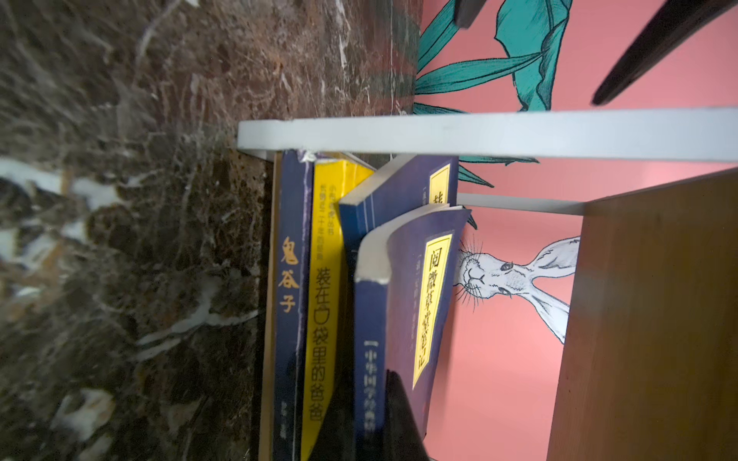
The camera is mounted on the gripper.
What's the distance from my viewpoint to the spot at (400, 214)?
approximately 12.2 centimeters
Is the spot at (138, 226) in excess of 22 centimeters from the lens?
no
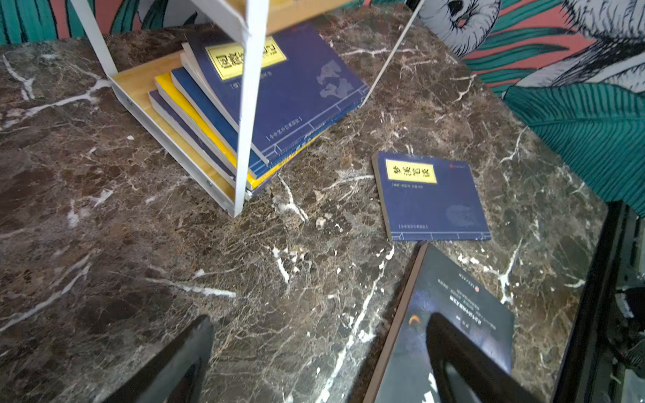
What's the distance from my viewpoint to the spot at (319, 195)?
approximately 32.0 centimeters
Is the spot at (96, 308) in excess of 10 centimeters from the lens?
yes
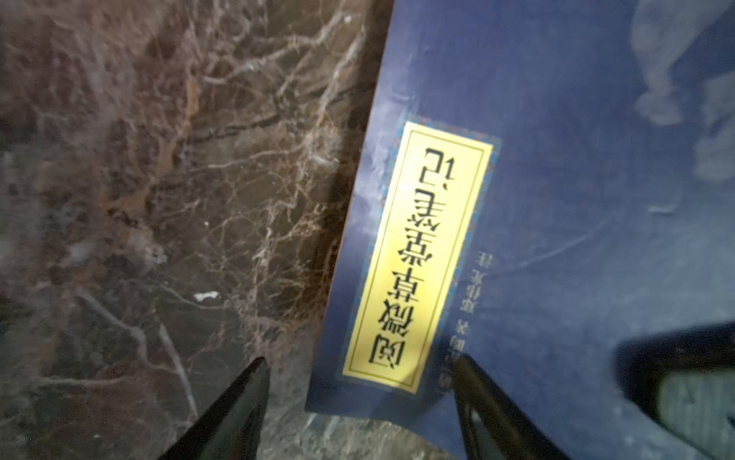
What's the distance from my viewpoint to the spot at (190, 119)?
approximately 9.4 centimeters
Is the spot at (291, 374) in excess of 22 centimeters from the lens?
no
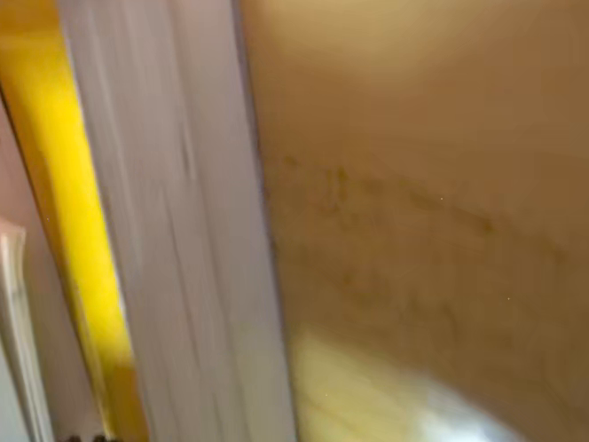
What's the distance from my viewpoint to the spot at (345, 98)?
approximately 8.3 centimeters
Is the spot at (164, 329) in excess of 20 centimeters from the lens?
no
